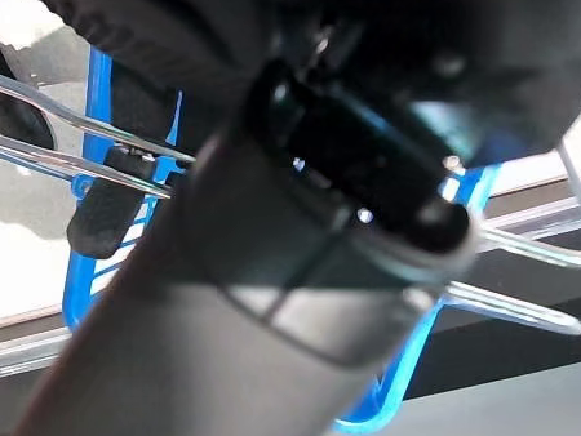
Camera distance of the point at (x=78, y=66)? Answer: About 0.481m.
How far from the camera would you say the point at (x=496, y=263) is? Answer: About 0.499m.
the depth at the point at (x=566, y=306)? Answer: About 0.541m.
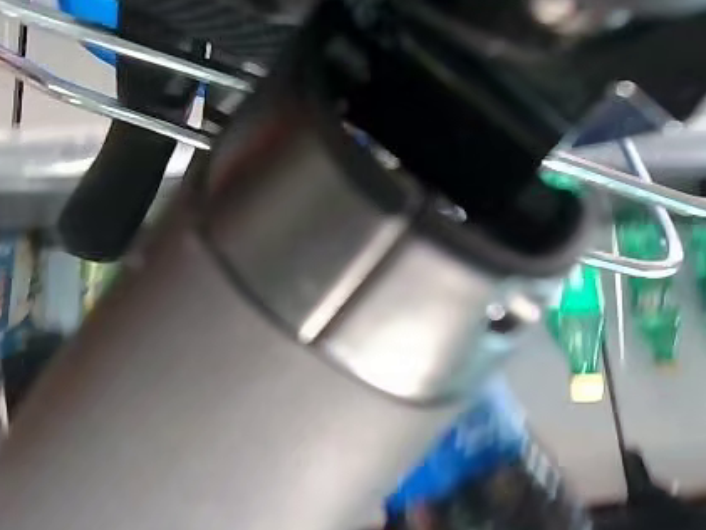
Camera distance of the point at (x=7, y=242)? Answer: About 0.554m.
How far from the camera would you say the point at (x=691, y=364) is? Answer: About 0.695m.
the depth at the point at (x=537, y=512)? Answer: About 0.149m.
